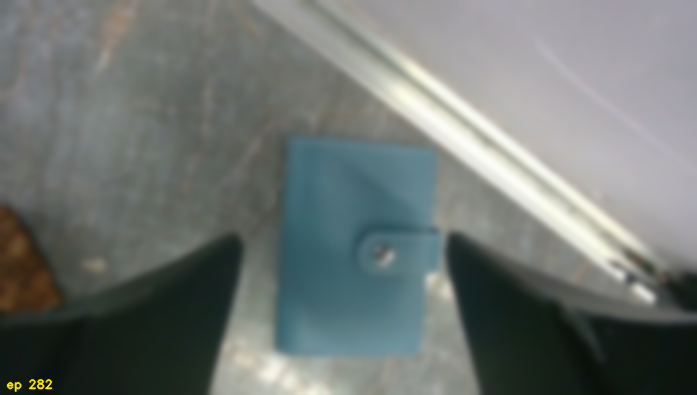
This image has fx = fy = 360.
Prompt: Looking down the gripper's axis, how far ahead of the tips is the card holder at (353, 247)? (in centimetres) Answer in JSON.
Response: {"estimate_cm": 0.8}

